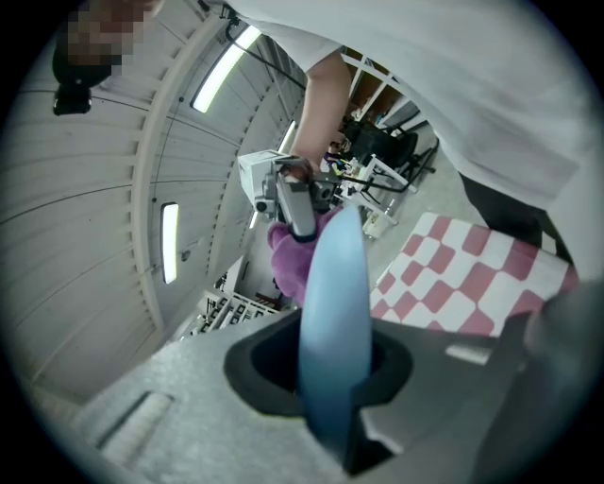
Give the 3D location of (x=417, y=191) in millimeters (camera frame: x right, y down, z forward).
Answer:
(1511, -691, 1652)

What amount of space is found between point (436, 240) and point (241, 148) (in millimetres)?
3324

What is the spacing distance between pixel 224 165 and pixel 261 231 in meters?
2.890

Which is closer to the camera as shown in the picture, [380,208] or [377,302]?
[377,302]

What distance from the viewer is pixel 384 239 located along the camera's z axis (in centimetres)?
202.4

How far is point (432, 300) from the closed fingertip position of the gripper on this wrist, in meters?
0.432

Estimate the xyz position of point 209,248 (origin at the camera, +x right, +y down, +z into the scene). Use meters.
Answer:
(-2.543, 0.185, 3.234)

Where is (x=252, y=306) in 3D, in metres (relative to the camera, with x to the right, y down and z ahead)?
(-1.332, 1.550, 3.057)

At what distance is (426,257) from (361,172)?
1604 millimetres

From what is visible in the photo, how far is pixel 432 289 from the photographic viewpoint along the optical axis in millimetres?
340

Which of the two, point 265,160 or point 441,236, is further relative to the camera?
point 441,236

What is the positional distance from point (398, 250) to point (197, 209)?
129.96 inches

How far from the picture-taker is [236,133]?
2.107 metres

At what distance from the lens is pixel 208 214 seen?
257.5 cm

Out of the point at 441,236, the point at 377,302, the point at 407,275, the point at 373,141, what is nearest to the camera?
the point at 441,236

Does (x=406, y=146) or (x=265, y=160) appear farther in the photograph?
(x=406, y=146)

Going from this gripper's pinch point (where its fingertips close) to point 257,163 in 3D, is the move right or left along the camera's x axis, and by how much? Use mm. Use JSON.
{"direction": "left", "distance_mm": 83}

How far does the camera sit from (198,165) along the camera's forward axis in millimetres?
1730

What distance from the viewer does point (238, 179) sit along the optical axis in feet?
9.684

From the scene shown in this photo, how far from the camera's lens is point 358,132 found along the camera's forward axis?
1945 mm

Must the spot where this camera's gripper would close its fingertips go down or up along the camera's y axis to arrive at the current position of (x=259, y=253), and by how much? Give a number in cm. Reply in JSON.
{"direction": "down", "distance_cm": 41.6}

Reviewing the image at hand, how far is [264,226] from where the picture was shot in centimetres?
498.5

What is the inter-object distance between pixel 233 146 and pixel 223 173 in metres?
0.552

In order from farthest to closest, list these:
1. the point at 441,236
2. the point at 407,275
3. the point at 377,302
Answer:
the point at 377,302 → the point at 407,275 → the point at 441,236

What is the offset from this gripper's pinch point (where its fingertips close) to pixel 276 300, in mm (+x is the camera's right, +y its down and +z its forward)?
(-1239, 2156, 4914)

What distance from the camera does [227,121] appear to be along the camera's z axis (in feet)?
5.703

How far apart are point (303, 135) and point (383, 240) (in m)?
2.137
